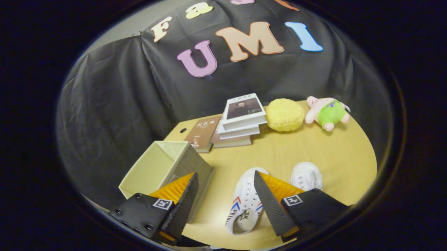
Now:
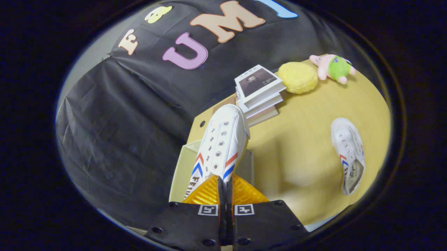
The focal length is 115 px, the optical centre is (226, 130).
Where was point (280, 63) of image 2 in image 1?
[275, 97]
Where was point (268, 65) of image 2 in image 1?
[264, 96]
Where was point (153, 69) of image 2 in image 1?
[166, 63]
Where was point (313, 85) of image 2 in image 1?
[294, 126]
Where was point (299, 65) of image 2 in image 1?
[291, 103]
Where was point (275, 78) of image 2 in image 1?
[260, 110]
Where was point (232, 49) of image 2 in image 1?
[240, 70]
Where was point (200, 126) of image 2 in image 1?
[180, 132]
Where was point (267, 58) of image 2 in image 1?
[267, 88]
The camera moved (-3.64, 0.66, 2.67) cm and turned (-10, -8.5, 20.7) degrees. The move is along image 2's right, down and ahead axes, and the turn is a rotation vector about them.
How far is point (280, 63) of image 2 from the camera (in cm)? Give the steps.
In image 1: (275, 97)
Lens distortion: too large to triangulate
Estimated depth ≈ 57.4 cm
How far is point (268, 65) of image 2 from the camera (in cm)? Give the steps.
In image 1: (264, 96)
Lens distortion: too large to triangulate
Estimated depth ≈ 61.3 cm
